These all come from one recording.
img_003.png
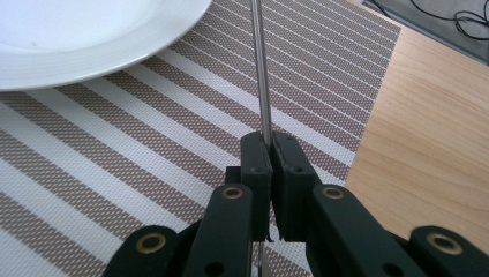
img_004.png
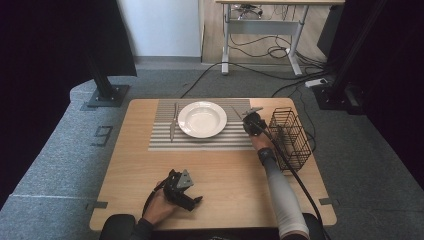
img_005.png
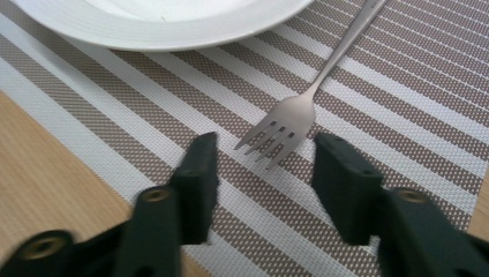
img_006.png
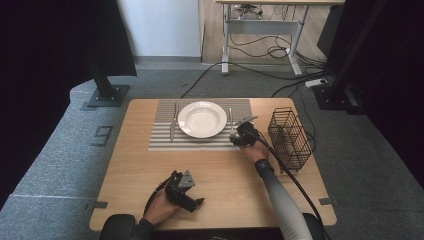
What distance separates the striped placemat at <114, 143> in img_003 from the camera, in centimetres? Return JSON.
{"answer_cm": 14.3}
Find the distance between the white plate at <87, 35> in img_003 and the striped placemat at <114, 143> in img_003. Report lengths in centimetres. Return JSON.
{"answer_cm": 8.3}
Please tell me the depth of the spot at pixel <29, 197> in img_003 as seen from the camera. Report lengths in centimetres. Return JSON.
{"answer_cm": 12.4}
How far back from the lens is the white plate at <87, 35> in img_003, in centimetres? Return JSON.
{"answer_cm": 16.8}
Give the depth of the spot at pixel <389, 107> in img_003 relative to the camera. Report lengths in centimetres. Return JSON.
{"answer_cm": 18.5}
